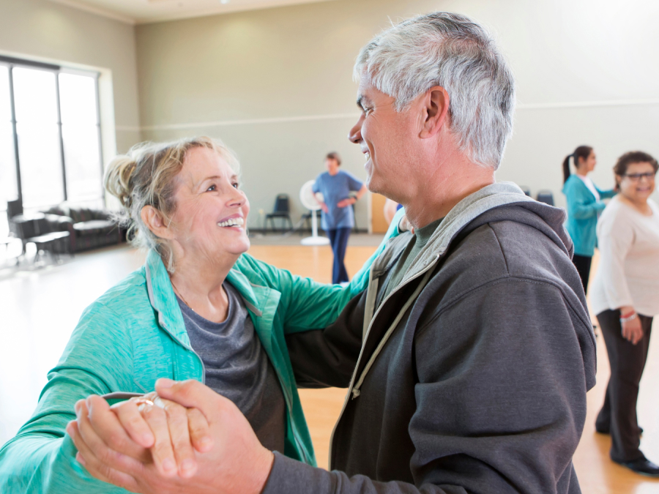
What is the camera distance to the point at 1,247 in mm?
11482

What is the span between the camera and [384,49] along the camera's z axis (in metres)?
1.17

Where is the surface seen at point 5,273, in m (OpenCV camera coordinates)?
(-5.62, 0.46, 9.71)

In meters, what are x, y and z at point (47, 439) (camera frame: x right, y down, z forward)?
(-0.50, 0.34, 0.99)

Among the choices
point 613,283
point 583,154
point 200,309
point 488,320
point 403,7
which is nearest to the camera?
point 488,320

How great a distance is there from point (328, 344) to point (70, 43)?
13679mm

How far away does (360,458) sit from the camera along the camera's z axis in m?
1.19

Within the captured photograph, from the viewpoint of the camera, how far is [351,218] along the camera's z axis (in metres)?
8.32

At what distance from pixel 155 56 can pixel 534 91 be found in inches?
382

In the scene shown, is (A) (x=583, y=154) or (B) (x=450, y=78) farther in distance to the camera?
(A) (x=583, y=154)

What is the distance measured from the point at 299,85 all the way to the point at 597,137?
6.91 metres

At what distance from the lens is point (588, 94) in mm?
12562

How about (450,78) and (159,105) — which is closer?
(450,78)

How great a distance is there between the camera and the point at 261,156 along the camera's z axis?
581 inches

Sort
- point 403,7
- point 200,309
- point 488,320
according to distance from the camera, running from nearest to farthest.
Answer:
1. point 488,320
2. point 200,309
3. point 403,7

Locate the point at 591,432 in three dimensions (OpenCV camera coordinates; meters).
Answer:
(1.67, 1.19, 3.72)

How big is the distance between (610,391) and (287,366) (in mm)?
2543

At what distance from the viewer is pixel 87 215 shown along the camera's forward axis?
12.9 metres

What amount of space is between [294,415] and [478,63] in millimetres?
1121

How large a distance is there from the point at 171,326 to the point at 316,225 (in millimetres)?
11772

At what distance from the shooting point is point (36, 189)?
12.7 m

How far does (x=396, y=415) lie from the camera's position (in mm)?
1031

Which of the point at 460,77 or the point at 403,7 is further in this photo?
the point at 403,7
